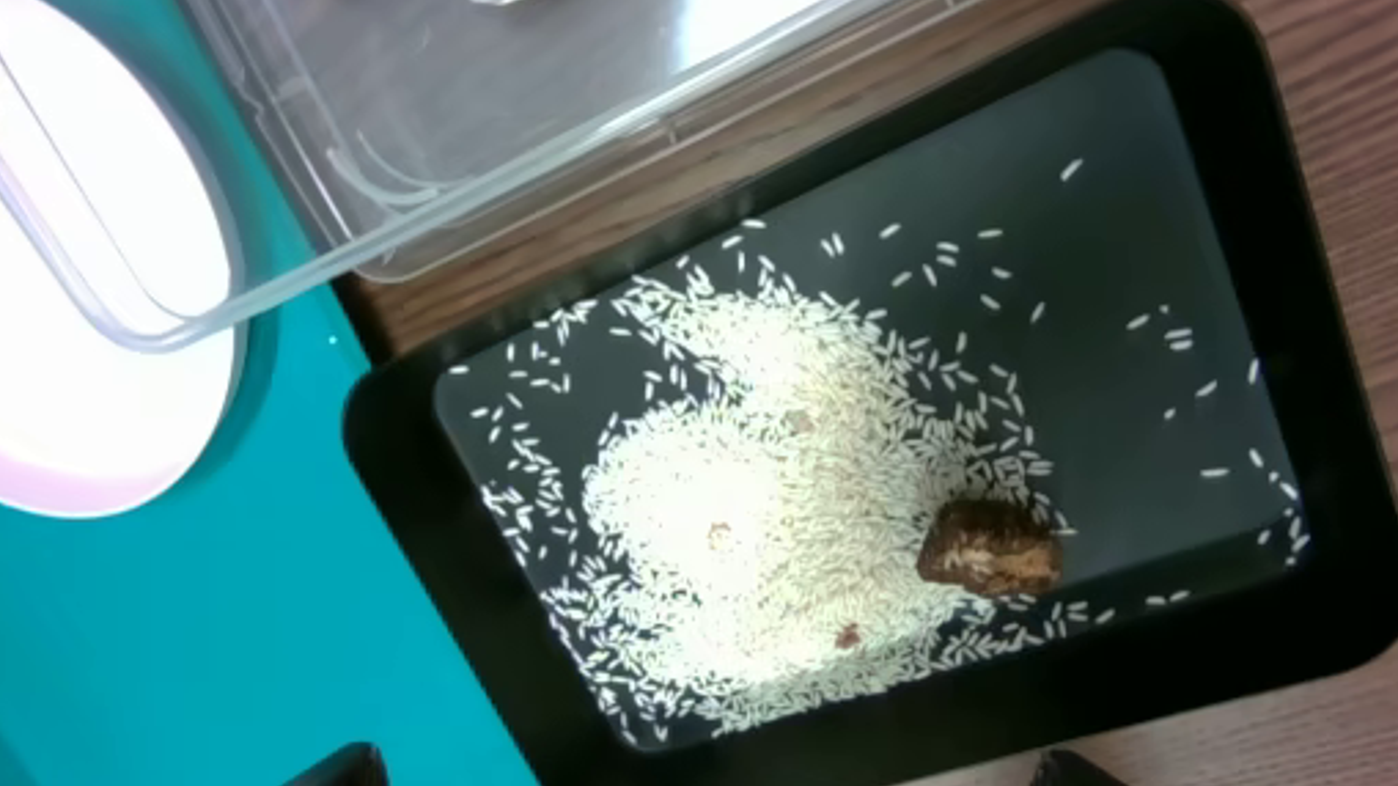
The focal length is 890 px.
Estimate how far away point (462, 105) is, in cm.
27.8
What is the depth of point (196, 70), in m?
0.290
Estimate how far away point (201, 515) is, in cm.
35.4
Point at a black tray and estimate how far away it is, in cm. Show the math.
Position in the image: (1171, 226)
Endpoints: (420, 572), (1337, 303)
Size in the image = sqrt((1337 - 420)^2 + (572 - 303)^2) = 956 px
Real size: about 27.4 cm
Distance = focal length * real size / size in the image = 890 * 27.4 / 956 = 25.5 cm
